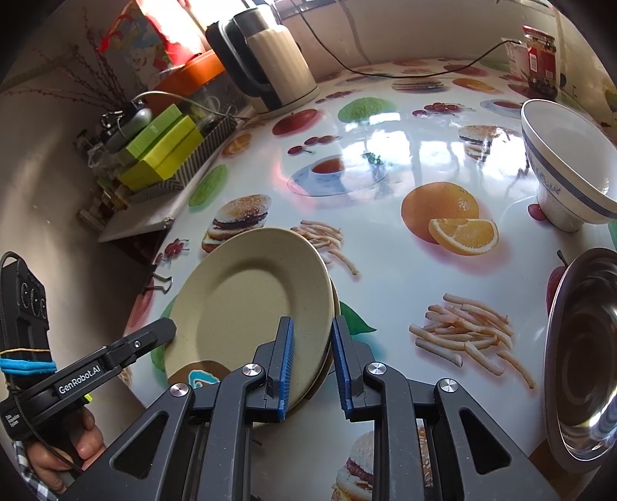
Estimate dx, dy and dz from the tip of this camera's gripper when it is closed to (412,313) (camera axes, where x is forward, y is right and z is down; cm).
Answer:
(0.6, 6.3, -0.4)

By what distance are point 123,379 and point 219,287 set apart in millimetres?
225

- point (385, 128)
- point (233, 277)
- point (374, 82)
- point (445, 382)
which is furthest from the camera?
point (374, 82)

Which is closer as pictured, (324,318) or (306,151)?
(324,318)

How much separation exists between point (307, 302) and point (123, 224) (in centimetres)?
69.4

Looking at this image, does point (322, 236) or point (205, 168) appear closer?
point (322, 236)

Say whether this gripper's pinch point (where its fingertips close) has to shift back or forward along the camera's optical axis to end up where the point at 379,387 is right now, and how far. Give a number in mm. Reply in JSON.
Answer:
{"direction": "back", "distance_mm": 61}

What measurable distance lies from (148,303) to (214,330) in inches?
7.30

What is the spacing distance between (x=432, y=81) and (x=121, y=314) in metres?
1.307

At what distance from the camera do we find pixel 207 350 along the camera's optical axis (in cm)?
14.8

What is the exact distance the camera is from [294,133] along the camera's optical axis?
32.2 cm

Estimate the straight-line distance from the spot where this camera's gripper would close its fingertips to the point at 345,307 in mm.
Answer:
37

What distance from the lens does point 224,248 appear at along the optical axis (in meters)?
0.171

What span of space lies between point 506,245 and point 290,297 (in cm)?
15.3

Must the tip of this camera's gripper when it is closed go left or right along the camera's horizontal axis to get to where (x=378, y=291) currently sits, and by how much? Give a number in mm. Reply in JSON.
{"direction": "right", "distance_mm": 46}

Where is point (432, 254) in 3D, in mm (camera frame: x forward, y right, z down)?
(148, 86, -5)

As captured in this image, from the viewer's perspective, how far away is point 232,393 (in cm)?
6.3

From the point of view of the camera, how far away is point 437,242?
0.492ft

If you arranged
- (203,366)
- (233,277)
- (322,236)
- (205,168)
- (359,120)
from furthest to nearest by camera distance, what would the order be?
(205,168) → (359,120) → (322,236) → (233,277) → (203,366)

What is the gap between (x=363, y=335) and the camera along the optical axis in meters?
0.141

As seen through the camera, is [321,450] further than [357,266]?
No

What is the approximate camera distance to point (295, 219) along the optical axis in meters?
0.220

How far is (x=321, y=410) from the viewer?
126 mm

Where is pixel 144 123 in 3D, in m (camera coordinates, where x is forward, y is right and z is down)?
(0.368, -0.366, -0.309)

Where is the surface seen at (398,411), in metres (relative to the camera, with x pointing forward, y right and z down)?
(0.054, 0.026, 0.042)

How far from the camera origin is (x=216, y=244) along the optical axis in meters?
0.255

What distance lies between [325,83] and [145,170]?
440 millimetres
